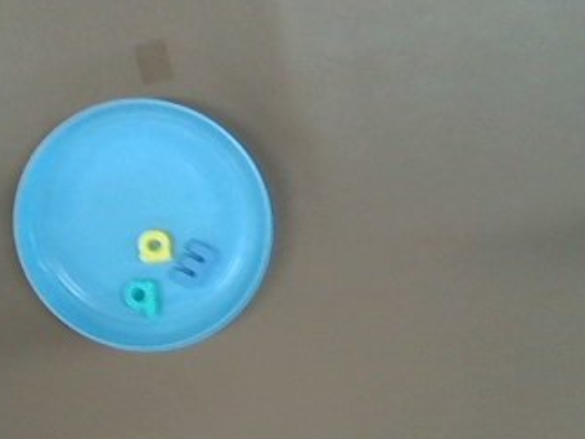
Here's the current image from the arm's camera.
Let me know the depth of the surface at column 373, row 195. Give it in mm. 570 millimetres.
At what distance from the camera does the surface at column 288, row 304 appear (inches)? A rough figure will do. 23 inches.
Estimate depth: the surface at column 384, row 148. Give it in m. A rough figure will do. 0.56 metres.
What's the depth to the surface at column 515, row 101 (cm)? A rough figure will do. 57 centimetres.
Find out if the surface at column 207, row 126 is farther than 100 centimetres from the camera No.
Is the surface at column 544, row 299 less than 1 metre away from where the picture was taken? Yes.
